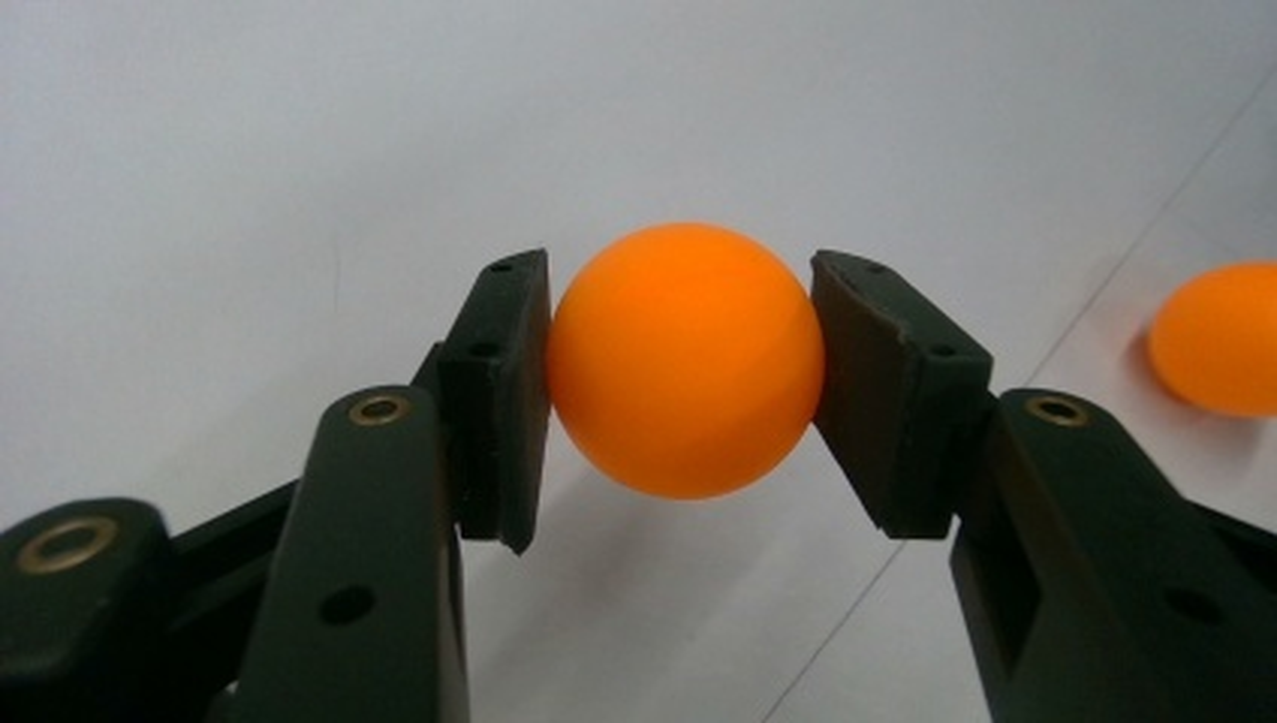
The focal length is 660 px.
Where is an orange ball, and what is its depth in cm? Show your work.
Position in the image: (1212, 335)
Edges: (1212, 272), (1212, 408)
Apparent size = 408 − 272 = 136 px
True size ≈ 3.5 cm
Distance = focal length × true size ÷ apparent size = 660 × 3.5 ÷ 136 = 17.0 cm
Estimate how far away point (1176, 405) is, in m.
0.182
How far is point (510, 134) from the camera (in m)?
0.187
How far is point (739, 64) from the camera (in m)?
0.214
